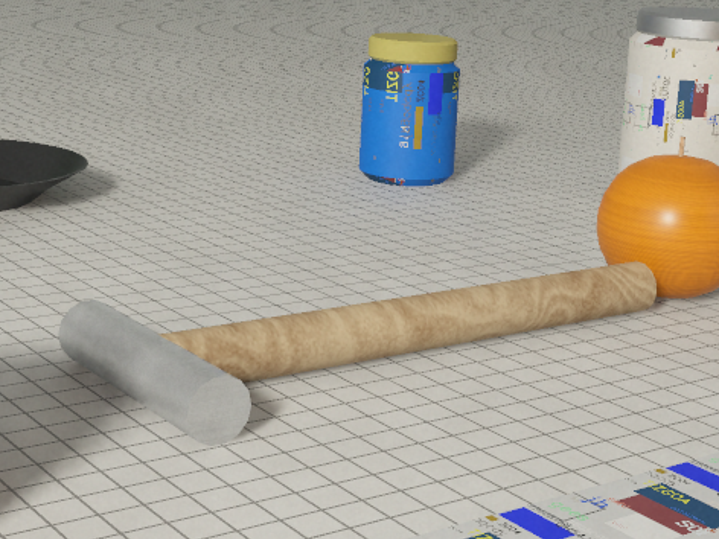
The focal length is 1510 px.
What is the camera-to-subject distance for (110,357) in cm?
59.2

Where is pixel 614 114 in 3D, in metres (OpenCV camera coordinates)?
(0.236, -0.143, 1.386)

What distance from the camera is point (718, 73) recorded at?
3.090ft

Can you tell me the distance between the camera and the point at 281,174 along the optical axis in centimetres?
104.4

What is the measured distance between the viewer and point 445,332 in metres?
0.663

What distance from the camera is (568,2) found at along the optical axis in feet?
8.718

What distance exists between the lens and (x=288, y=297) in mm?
747

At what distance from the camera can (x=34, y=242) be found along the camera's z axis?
82.9cm

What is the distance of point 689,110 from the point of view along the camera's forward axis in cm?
94.9
